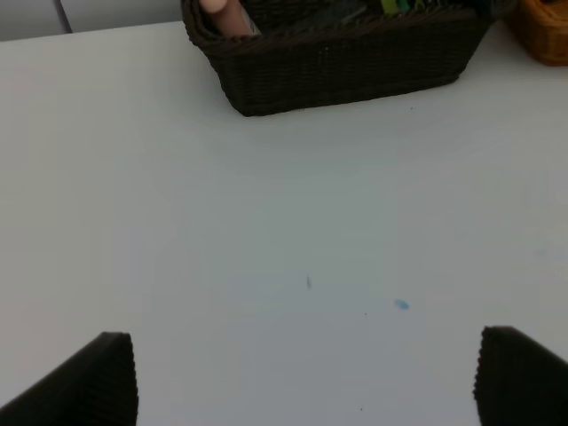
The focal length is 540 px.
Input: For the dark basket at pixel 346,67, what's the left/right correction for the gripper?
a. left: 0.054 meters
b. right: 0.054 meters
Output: b.
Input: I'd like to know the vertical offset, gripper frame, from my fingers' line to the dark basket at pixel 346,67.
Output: up: 0.006 meters
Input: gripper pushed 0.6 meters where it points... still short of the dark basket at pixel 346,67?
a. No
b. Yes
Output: a.
